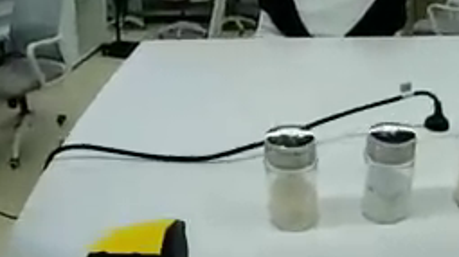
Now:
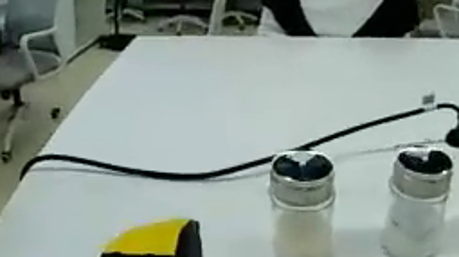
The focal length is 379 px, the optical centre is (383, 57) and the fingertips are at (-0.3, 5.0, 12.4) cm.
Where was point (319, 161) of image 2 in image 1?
[306, 134]
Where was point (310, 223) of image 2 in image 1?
[299, 187]
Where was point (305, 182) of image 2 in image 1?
[293, 148]
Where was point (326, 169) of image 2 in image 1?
[310, 138]
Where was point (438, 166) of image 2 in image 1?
[403, 137]
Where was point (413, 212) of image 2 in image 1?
[384, 178]
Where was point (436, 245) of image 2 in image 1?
[407, 208]
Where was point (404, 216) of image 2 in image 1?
[377, 181]
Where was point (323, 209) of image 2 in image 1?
[308, 172]
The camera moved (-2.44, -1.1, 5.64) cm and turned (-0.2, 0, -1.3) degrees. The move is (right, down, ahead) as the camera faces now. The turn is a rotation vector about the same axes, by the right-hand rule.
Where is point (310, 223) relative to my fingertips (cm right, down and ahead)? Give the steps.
In image 1: (299, 187)
Lens distortion: too large to triangulate
Depth ≈ 23.9 cm
Right of the camera ≈ -5.0 cm
Down from the camera ≈ 11.4 cm
From the fingertips = (right, down, depth) - fingertips = (-5.0, 11.4, 23.9) - (-0.3, 5.0, 12.4) = (-4.7, 6.4, 11.5) cm
Between the fingers? no
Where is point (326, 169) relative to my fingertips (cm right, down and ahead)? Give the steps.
In image 1: (310, 138)
Lens distortion: small
With the camera's turn undone = (310, 138) rotated by (0.2, 0, 1.3) degrees = (308, 135)
Disparity in y = 135 - 169 = -34 px
Pixels from centre = 135 - 57 = 78 px
Depth = (focal length · move down - pixels from centre · move ahead) / disparity = (379 · (-1.1) - 78 · 5.64) / (-34) = (-416.9 - 439.92) / (-34) = -856.82 / (-34) = 25.2 cm
Right of the camera ≈ -4.0 cm
Down from the camera ≈ 7.8 cm
From the fingertips = (right, down, depth) - fingertips = (-4.0, 7.8, 25.2) - (-0.3, 5.0, 12.4) = (-3.7, 2.8, 12.8) cm
Between the fingers? no
